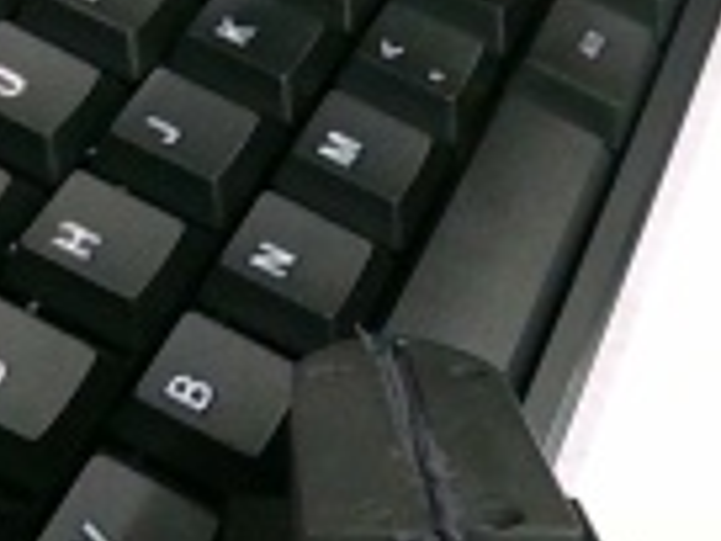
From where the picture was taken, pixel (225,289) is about 126 millimetres away.
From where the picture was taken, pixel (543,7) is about 170 millimetres away.
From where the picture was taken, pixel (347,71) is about 150 millimetres away.
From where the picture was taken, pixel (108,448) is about 115 millimetres away.
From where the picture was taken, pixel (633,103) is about 161 millimetres away.
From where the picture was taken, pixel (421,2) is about 159 millimetres away.
